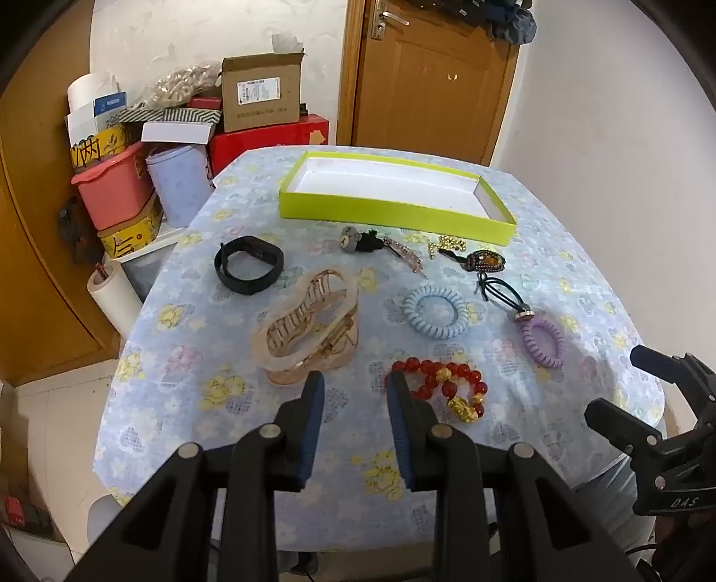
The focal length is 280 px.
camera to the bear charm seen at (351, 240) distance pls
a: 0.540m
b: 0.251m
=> b
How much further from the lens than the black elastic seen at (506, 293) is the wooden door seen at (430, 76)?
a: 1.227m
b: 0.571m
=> b
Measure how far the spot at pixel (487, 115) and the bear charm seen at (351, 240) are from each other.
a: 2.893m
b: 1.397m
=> b
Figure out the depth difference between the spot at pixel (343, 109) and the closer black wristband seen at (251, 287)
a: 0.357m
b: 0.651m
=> b
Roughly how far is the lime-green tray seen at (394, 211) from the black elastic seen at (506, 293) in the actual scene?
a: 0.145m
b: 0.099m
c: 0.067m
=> a
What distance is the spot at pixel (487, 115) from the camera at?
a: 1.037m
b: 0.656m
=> a
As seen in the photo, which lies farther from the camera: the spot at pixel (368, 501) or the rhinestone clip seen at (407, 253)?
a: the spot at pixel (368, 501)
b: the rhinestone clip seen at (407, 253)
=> b
